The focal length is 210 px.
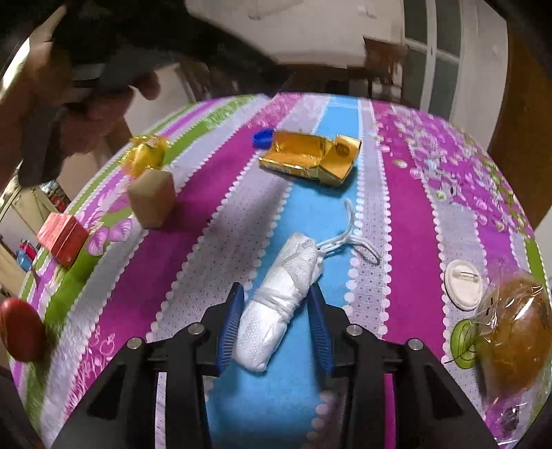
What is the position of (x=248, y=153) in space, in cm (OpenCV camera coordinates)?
(-3.4, -10.1, 24.5)

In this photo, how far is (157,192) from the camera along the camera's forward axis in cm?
16.2

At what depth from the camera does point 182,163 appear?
256 mm

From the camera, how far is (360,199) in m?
0.18

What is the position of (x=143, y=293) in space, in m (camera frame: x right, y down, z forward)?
(-0.105, 0.045, 0.141)

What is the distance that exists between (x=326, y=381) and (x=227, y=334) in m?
0.06

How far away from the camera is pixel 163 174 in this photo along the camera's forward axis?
6.83 inches

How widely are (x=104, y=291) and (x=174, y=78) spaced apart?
192.2 cm

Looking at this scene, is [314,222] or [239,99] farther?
[239,99]

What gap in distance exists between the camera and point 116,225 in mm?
197

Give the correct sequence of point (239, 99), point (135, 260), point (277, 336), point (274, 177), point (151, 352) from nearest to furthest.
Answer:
point (151, 352), point (277, 336), point (135, 260), point (274, 177), point (239, 99)

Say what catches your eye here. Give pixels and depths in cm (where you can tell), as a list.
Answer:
- tan block (152, 199): 16.0 cm
- opened gold carton (311, 159): 20.0 cm
- white rolled mask (276, 311): 10.6 cm
- yellow wrapped sweet (147, 155): 23.4 cm
- red box (62, 237)
- striped tablecloth (414, 207): 16.4 cm

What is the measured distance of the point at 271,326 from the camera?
10.2cm

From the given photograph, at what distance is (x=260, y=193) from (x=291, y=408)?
17.3cm

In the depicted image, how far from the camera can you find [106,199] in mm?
239

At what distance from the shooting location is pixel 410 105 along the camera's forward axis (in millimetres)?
1291

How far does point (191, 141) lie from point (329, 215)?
0.26 metres

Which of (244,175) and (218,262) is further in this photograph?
(244,175)
